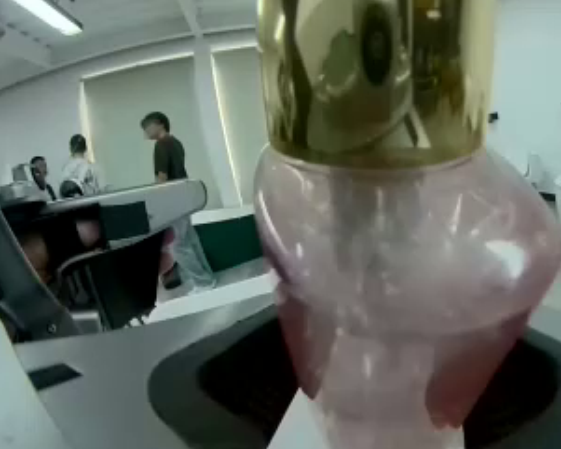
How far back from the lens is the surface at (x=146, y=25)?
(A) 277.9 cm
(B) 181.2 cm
A
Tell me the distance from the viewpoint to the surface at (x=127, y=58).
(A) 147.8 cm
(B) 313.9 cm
B
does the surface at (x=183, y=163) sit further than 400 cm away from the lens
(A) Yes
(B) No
B
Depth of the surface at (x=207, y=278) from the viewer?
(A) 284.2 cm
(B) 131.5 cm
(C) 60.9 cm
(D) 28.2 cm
A
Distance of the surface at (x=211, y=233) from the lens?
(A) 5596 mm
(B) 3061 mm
B
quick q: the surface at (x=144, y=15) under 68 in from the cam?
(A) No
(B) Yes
A
